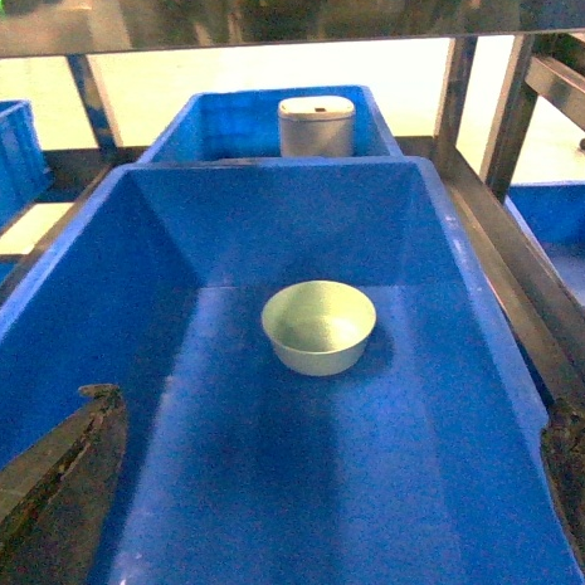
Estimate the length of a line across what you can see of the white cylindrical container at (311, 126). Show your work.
True span ≈ 12.8 cm
Endpoints: (279, 126), (354, 126)
Span in the image = 354 - 279 = 75 px
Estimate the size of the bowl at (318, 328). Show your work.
True span ≈ 11.6 cm
Endpoints: (263, 328), (373, 328)
Span in the image = 373 - 263 = 110 px
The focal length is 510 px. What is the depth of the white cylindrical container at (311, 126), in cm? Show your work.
Distance from the camera = focal length × true span / span in the image = 510 × 12.8 / 75 = 87.0 cm
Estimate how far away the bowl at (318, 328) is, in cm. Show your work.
Distance from the camera = focal length × true span / span in the image = 510 × 11.6 / 110 = 53.8 cm
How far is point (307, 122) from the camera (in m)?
0.849
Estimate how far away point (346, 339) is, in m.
0.573
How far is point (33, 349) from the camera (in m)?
0.379
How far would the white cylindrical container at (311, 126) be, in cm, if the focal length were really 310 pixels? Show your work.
Distance from the camera = focal length × true span / span in the image = 310 × 12.8 / 75 = 52.9 cm
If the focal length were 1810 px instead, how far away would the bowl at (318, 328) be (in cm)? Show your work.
Distance from the camera = focal length × true span / span in the image = 1810 × 11.6 / 110 = 190.9 cm
